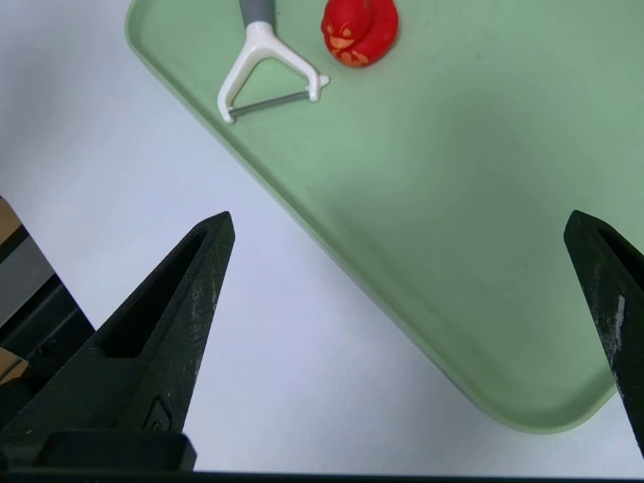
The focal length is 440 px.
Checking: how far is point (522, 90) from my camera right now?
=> 23.4 centimeters
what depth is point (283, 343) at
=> 24.8 centimeters
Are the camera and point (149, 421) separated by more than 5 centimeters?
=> Yes
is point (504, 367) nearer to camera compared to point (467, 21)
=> Yes
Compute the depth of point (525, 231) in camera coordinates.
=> 21.8 centimeters
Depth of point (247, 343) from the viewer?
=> 25.4 centimeters
